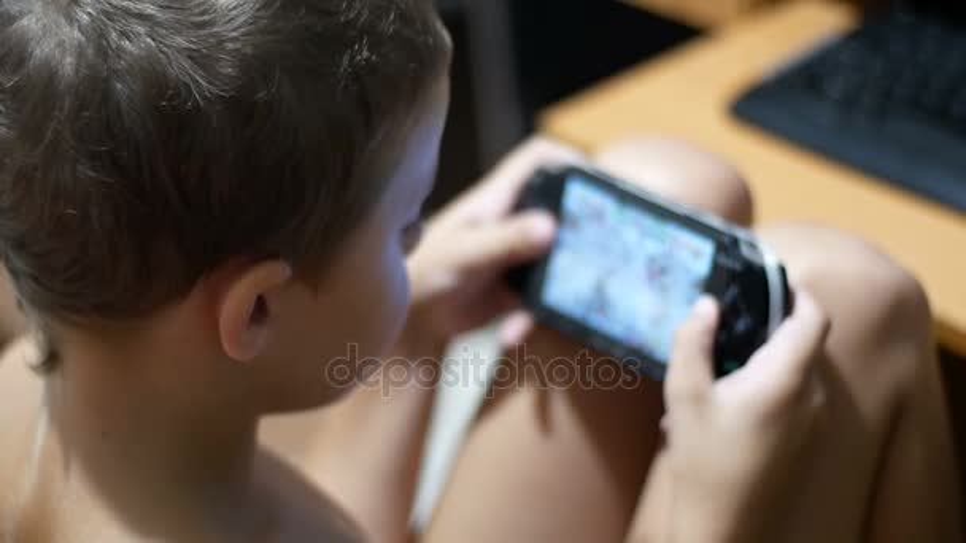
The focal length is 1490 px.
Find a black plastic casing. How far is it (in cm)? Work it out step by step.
Pixel: (728, 275)
Endpoints: (518, 208), (785, 313)
Apparent size = √((785 − 518)² + (313 − 208)²) = 287 px
Real size ≈ 16.0 cm
Depth = focal length × real size / apparent size = 1490 × 16.0 / 287 = 83.1 cm
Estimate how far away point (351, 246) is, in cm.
75.3
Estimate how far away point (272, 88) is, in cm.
67.9
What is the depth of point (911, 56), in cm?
105.5
